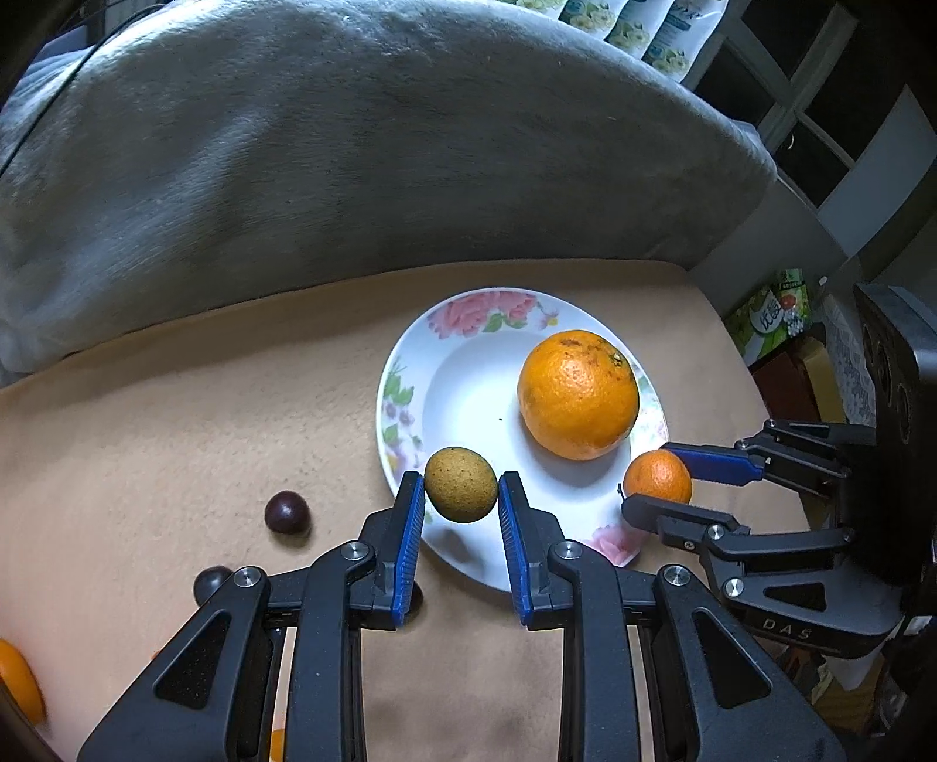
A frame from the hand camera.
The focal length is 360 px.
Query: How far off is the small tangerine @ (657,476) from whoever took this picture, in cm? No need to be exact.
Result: 14cm.
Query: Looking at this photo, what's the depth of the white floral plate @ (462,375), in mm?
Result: 208mm.
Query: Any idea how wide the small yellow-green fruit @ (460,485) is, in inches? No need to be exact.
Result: 1in.
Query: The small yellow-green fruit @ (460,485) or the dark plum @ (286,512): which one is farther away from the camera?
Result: The dark plum.
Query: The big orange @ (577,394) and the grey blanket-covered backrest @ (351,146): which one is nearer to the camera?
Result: The grey blanket-covered backrest.
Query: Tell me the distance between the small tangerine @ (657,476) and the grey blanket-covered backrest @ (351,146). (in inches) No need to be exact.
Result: 8in.
